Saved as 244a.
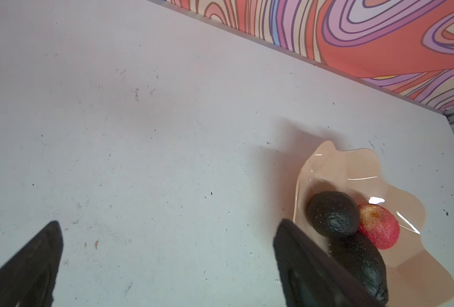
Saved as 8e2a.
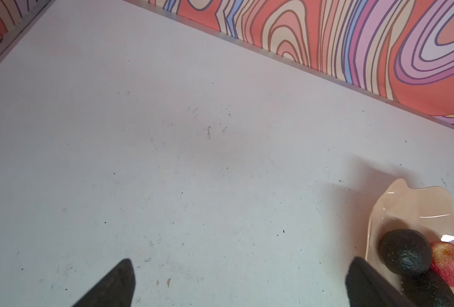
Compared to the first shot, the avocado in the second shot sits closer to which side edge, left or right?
Right.

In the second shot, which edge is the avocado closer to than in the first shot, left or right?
Right.

